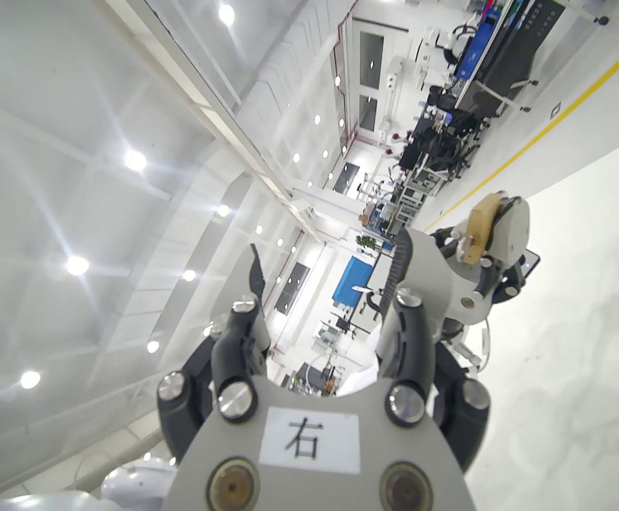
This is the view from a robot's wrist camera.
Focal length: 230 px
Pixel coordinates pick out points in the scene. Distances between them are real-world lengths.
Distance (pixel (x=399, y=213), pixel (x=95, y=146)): 20.0 ft
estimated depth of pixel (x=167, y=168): 11.1 ft
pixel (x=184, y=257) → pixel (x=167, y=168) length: 5.4 ft
